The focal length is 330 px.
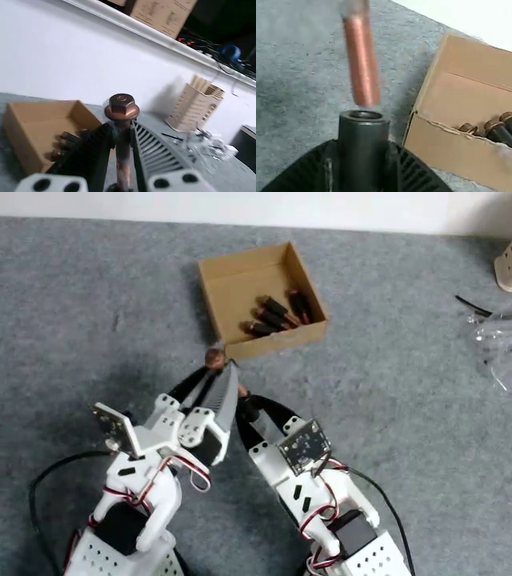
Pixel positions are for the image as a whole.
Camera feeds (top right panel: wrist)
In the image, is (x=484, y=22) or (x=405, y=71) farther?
(x=484, y=22)

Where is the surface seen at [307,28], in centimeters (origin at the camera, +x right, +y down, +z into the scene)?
(-9.9, -8.7, 42.1)

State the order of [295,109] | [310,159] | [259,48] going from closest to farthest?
1. [310,159]
2. [295,109]
3. [259,48]

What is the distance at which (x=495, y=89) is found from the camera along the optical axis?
37.9 cm

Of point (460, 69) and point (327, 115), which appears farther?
point (460, 69)

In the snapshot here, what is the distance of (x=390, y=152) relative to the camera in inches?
4.65

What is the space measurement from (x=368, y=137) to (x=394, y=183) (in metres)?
0.018

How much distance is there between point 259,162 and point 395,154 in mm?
168

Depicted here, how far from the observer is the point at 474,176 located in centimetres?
26.5

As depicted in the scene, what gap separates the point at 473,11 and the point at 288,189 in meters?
0.432

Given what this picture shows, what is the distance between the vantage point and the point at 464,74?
38.5cm

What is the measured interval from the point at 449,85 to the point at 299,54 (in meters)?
0.173

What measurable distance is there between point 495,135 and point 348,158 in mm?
211

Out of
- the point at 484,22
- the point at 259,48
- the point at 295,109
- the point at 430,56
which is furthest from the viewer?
the point at 484,22

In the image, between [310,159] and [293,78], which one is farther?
[293,78]

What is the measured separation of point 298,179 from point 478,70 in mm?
314

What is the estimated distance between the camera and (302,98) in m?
0.315

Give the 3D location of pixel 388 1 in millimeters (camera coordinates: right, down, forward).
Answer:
(7, -154, 534)

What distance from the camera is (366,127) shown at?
0.112 m

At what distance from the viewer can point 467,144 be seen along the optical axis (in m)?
0.247

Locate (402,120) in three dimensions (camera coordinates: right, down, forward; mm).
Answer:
(17, 24, 313)

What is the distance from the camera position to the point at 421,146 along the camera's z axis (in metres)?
0.265

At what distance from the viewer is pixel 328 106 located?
0.311m
